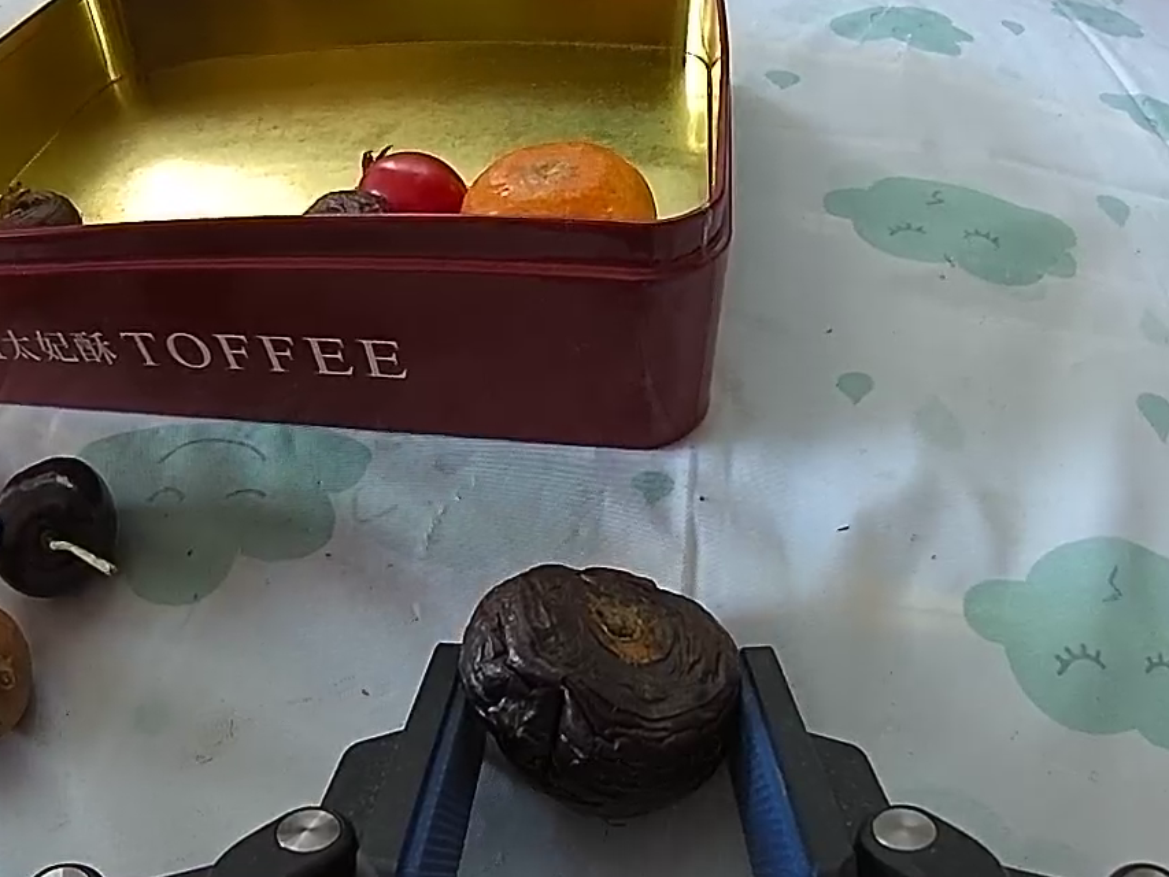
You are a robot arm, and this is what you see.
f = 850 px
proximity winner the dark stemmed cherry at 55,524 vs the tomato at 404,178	dark stemmed cherry
